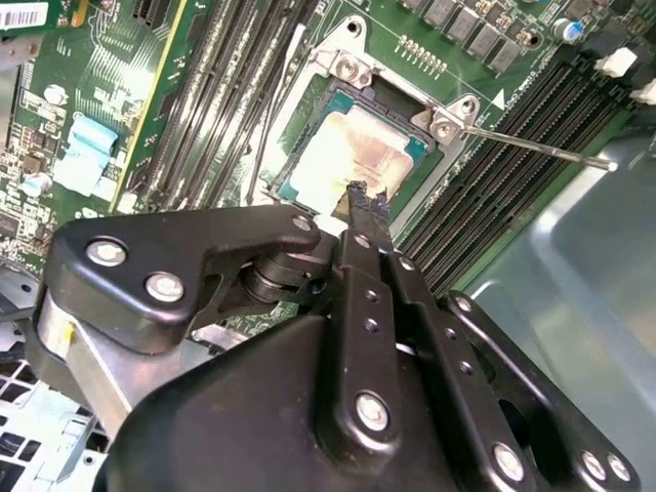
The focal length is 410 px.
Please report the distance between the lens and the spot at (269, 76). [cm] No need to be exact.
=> 16 cm, roughly.
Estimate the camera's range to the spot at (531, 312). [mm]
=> Approximately 175 mm.
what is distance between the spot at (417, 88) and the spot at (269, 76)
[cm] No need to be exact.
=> Estimated: 6 cm.
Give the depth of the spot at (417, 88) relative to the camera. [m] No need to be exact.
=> The depth is 0.16 m.
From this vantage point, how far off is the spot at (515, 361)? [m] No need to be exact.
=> Depth: 0.10 m.
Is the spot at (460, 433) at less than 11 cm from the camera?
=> yes
